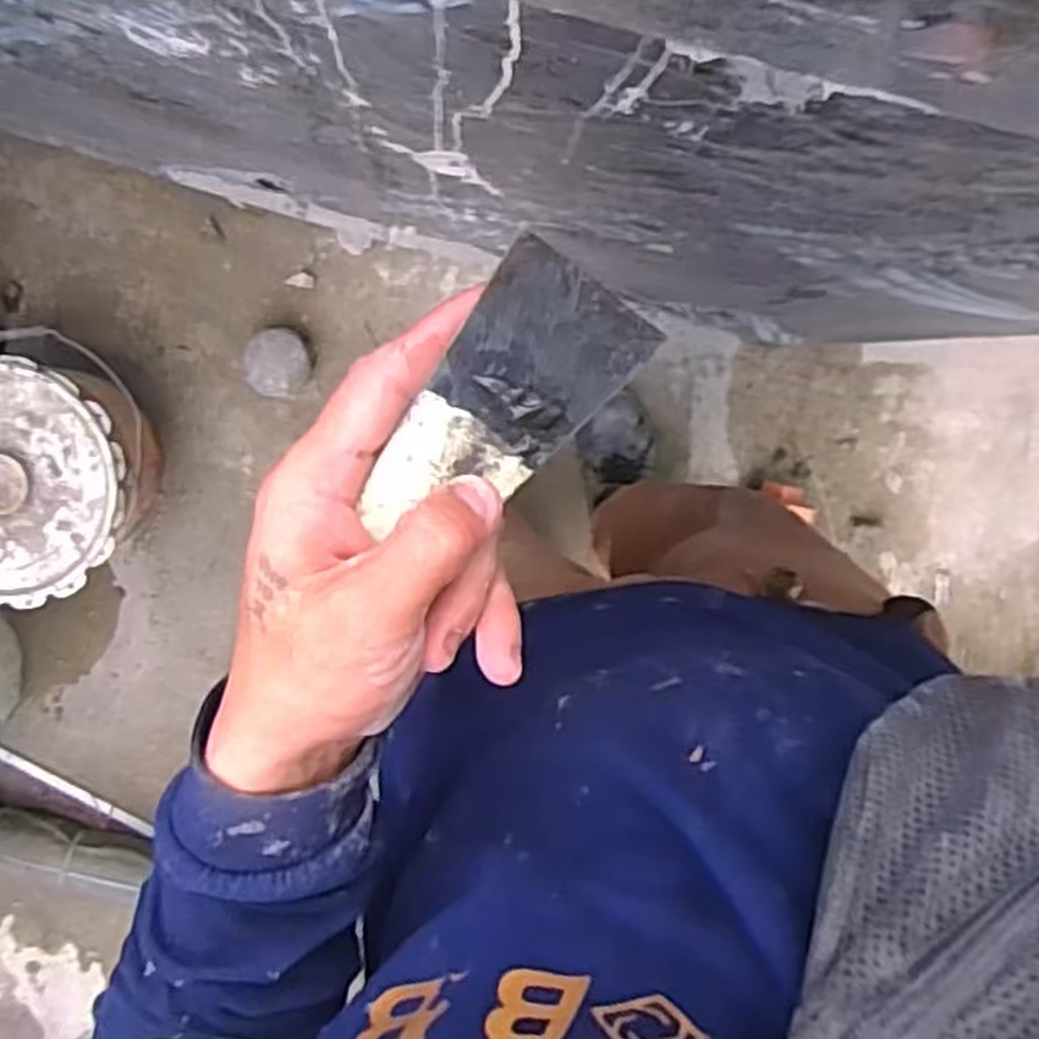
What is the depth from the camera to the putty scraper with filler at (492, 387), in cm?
28.0
